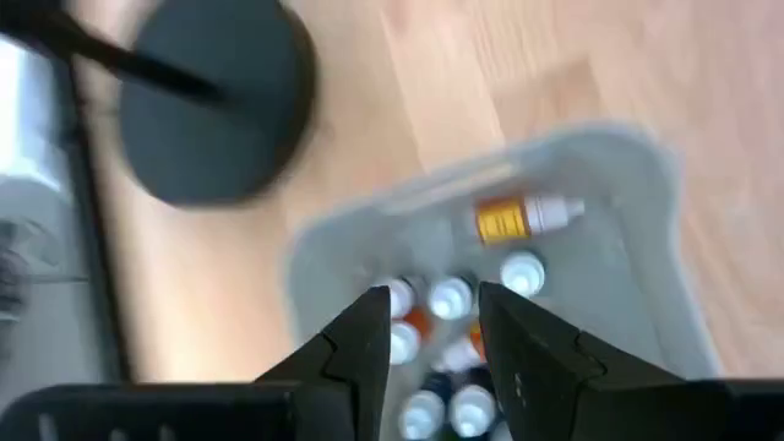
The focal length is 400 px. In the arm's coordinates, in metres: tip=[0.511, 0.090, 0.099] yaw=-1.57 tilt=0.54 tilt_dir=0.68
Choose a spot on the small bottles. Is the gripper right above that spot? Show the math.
Small bottles: pixel (452, 295)
Spot straight below the gripper: (481, 275)
Gap right in the picture ≈ -0.012 m
Gap up in the picture ≈ -0.009 m
Picture right, in the arm's axes = (cos(yaw), sin(yaw)) = (cos(-1.57), sin(-1.57)) = (0.001, -1.000)
Picture up, in the arm's axes = (-sin(yaw), cos(yaw)) = (1.000, 0.001)
Move = gap right * picture right + gap up * picture up = -0.012 * (0.001, -1.000) + (-0.009) * (1.000, 0.001) = (-0.009, 0.012) m
Goal = tip + move = (0.511, 0.090) + (-0.009, 0.012) = (0.502, 0.102) m
Length of the move = sqrt((-0.009)^2 + 0.012^2) = 0.015 m
Lined up (within 0.02 m)? 0.015 < 0.02, so yes
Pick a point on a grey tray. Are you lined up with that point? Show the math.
Grey tray: pixel (619, 165)
Spot straight below the gripper: (481, 275)
Gap right in the picture ≈ 0.060 m
Gap up in the picture ≈ 0.048 m
Picture right, in the arm's axes = (cos(yaw), sin(yaw)) = (cos(-1.57), sin(-1.57)) = (0.001, -1.000)
Picture up, in the arm's axes = (-sin(yaw), cos(yaw)) = (1.000, 0.001)
Move = gap right * picture right + gap up * picture up = 0.060 * (0.001, -1.000) + 0.048 * (1.000, 0.001) = (0.048, -0.060) m
Goal = tip + move = (0.511, 0.090) + (0.048, -0.060) = (0.559, 0.030) m
Length of the move = sqrt(0.048^2 + (-0.060)^2) = 0.077 m
Lined up (within 0.02 m)? 0.077 >= 0.02, so no
